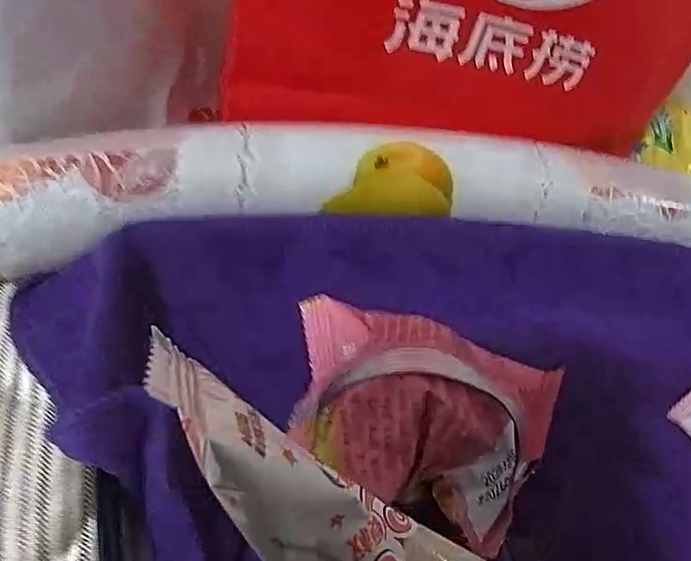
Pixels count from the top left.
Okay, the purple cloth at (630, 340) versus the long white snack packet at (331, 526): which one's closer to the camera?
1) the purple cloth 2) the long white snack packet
2
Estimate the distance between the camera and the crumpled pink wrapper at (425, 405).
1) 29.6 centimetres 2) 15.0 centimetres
2
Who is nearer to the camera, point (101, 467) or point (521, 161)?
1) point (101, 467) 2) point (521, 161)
1
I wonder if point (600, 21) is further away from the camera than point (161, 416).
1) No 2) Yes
2
